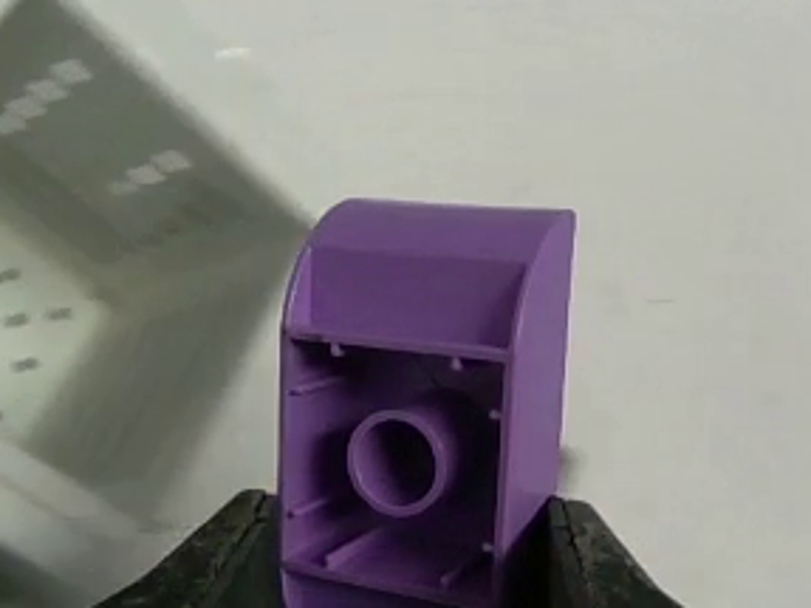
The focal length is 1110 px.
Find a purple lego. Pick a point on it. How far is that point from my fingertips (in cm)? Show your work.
Where the fingertips would meet: at (416, 523), depth ~ 14.9 cm
Purple lego: at (425, 315), depth ~ 13.3 cm
Ahead = object depth - fingertip depth = 13.3 - 14.9 = -1.6 cm
Right of the fingertips ~ 0.2 cm
Down from the fingertips ~ -2.7 cm
Distance = sqrt(ahead**2 + right**2 + down**2) = sqrt((-1.6)**2 + 0.2**2 + (-2.7)**2) = 3.1 cm
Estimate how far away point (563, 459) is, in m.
0.484
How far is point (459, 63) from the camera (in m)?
0.452
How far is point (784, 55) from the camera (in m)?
0.615
